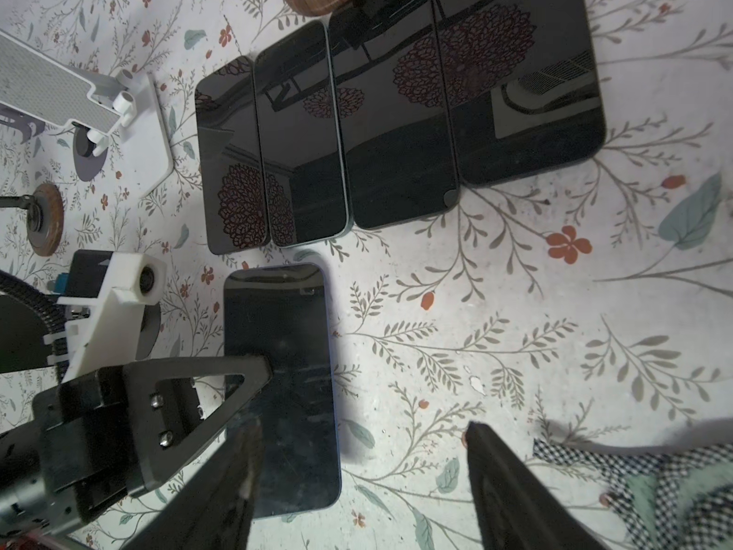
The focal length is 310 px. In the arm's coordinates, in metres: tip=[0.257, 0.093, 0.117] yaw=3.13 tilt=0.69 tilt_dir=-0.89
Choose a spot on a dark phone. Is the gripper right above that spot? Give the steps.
Dark phone: at (276, 304)
Spot straight below the gripper: (443, 359)
Error right in the image ≈ -0.109 m
Error up in the image ≈ 0.030 m
Image right, in the arm's axes = (cos(yaw), sin(yaw)) = (cos(3.13), sin(3.13)) = (-1.000, 0.012)
Image up, in the arm's axes = (-sin(yaw), cos(yaw)) = (-0.012, -1.000)
Move = error right · image right + error up · image up = -0.109 · (-1.000, 0.012) + 0.030 · (-0.012, -1.000) = (0.109, -0.031) m
New position = tip + move = (0.257, 0.093) + (0.109, -0.031) = (0.366, 0.062) m
Distance to move = √(0.109² + (-0.031)²) = 0.113 m
Lined up (within 0.02 m)? 0.113 ≥ 0.02, so no
